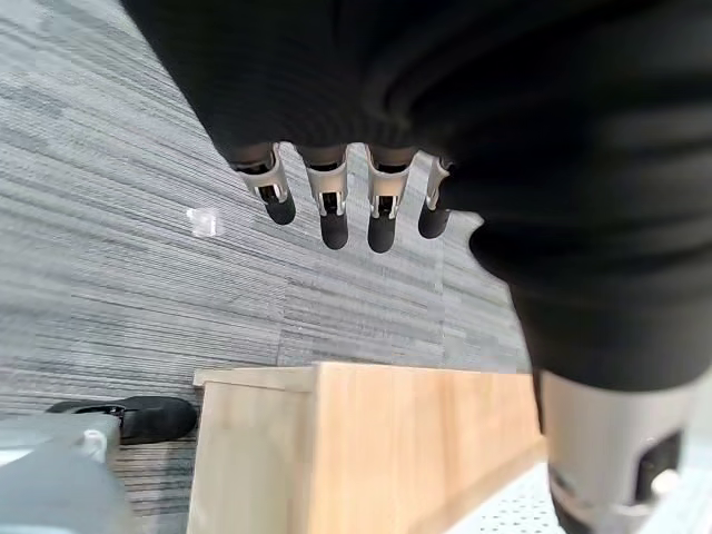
- Given 0.24 m, is pixel column 63, row 157 nearer the camera than that? Format: JSON
- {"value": false}
- Distance of pixel column 104, row 132 from the lens in m? Format: JSON
- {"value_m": 0.526}
- What distance is there between pixel column 63, row 157 and pixel column 146, row 412 in m? Format: JSON
- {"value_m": 0.382}
- Could you estimate how far pixel column 453, row 275 is from the camera in m? Format: JSON
- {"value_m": 0.970}
- Calculate the distance from pixel column 382, row 196 to pixel column 50, row 496. Measure in m. Format: JSON
- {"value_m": 0.221}
- How far is pixel column 146, row 412 from me, looking through this camera in m? Format: JSON
- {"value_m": 0.490}
- Give me the range from the camera to pixel column 155, row 73. Measure in m. Format: JSON
- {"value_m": 0.573}
- Checking: how far is pixel column 382, row 196 from my camera right now in m? Format: JSON
- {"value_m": 0.155}
